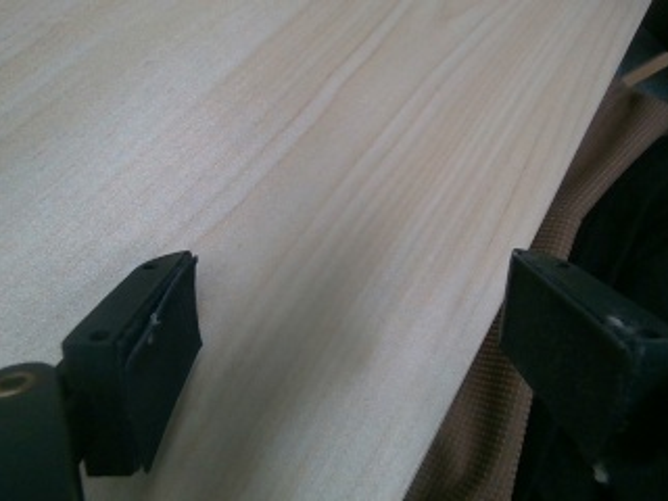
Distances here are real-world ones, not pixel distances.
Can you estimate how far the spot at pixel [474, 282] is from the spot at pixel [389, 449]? 5.6 cm
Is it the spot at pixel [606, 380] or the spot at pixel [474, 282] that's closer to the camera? the spot at pixel [606, 380]
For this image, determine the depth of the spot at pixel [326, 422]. 11.3 cm
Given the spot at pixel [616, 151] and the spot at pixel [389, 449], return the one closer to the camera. the spot at pixel [389, 449]
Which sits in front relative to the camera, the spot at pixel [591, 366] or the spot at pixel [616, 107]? the spot at pixel [591, 366]
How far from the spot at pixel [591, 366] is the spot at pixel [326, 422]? 6.4 cm
